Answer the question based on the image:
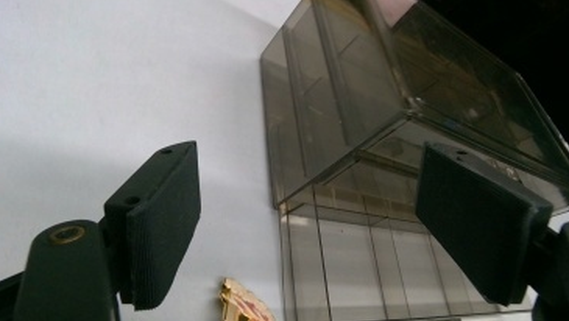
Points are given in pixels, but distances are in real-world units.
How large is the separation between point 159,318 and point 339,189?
109mm

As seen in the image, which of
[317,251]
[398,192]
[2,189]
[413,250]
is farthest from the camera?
[413,250]

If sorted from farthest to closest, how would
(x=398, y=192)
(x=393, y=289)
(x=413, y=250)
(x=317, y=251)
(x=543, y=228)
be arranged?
(x=413, y=250)
(x=393, y=289)
(x=398, y=192)
(x=317, y=251)
(x=543, y=228)

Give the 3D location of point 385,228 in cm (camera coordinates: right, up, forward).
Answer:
(7.7, -5.1, 25.6)

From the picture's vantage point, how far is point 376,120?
151 millimetres

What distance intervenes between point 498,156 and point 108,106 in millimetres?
212

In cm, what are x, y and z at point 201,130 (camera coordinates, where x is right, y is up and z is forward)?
(-5.1, 1.9, 20.8)

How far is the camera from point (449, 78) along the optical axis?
7.38 inches

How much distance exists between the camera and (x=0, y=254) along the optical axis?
0.127 m

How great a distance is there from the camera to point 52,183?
0.485 feet

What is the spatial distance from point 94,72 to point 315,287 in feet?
0.544

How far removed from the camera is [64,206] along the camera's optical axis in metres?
0.146

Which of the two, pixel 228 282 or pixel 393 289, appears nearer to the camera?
pixel 228 282

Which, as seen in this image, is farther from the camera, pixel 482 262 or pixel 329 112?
pixel 329 112

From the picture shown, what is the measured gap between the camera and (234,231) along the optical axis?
187 millimetres

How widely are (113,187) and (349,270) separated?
149mm

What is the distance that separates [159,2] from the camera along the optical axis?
242 millimetres

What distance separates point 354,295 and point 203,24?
22.1 centimetres

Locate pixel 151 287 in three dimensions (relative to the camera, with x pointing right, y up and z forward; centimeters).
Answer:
(-2.9, -2.8, 7.3)

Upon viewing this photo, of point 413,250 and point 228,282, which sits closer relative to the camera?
point 228,282

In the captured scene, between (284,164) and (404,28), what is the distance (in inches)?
3.97

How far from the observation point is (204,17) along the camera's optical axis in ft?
0.861

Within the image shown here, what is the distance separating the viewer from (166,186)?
7.8cm
